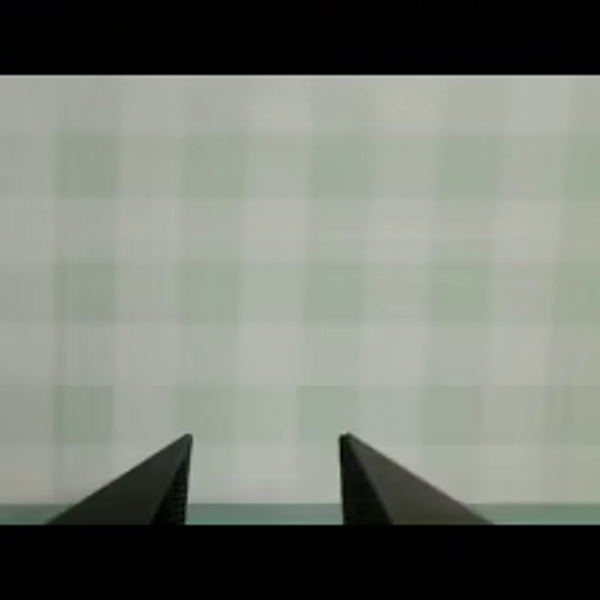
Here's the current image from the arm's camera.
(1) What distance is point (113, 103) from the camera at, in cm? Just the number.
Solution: 39.6
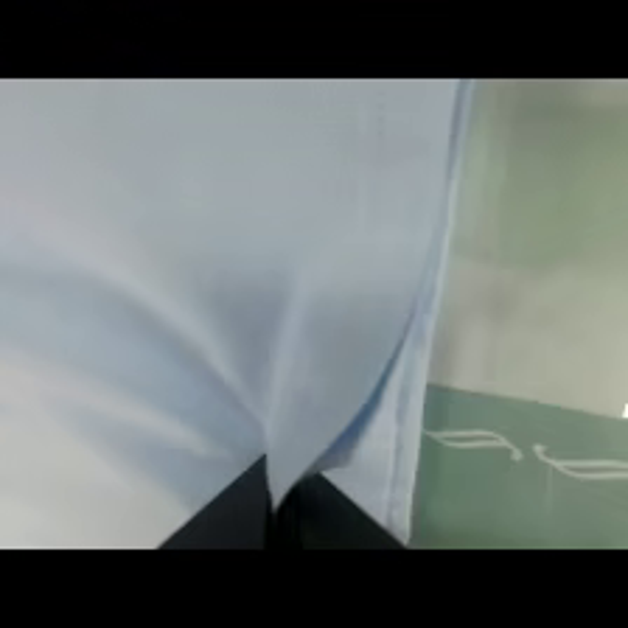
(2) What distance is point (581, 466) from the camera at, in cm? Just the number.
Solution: 19.3
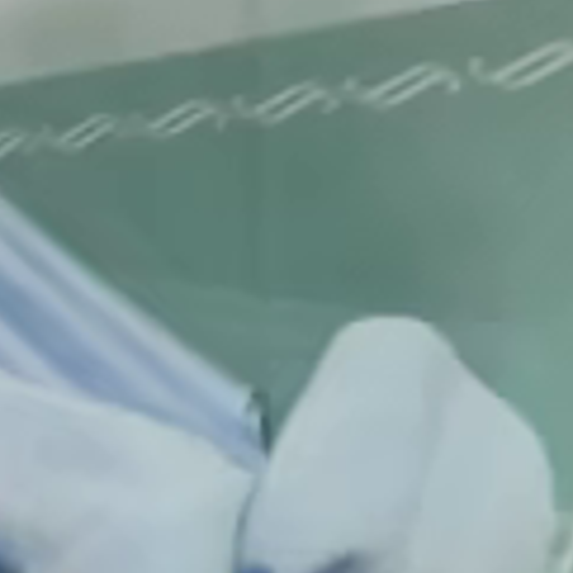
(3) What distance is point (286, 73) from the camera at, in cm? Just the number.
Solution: 32.9
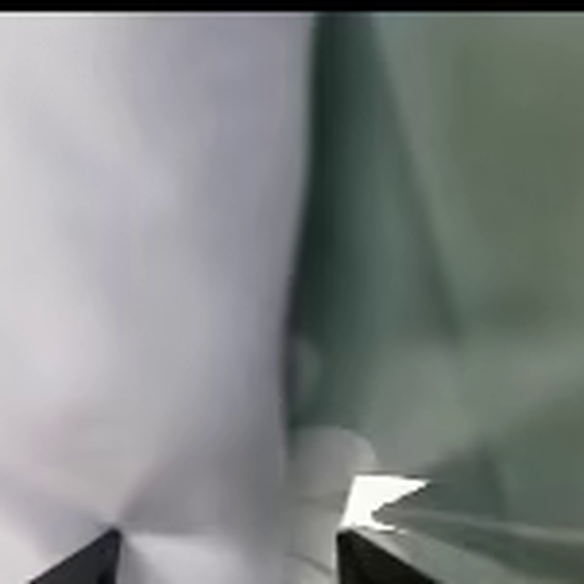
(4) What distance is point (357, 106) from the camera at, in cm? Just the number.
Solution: 13.9
